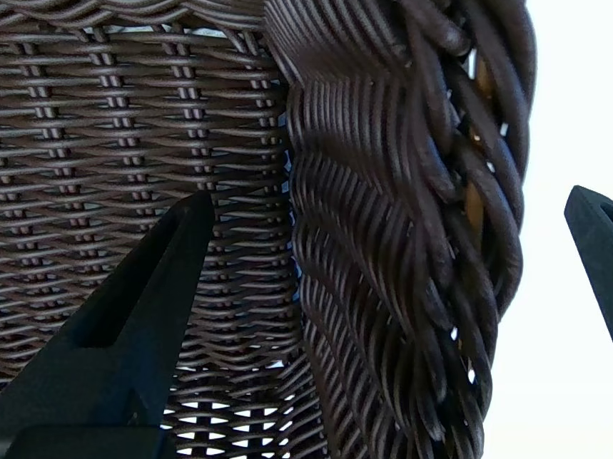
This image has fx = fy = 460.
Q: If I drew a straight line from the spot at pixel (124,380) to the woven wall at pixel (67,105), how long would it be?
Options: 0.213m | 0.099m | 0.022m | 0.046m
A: 0.099m
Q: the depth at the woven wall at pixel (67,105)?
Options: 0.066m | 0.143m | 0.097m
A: 0.143m
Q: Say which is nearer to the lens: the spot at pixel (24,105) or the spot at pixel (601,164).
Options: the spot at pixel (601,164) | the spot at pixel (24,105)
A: the spot at pixel (24,105)
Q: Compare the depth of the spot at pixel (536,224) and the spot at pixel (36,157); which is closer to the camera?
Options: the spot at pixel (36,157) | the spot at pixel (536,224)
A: the spot at pixel (36,157)
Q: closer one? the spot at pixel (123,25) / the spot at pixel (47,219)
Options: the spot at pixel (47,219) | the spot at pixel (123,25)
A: the spot at pixel (123,25)
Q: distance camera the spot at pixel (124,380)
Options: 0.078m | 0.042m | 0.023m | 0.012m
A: 0.078m
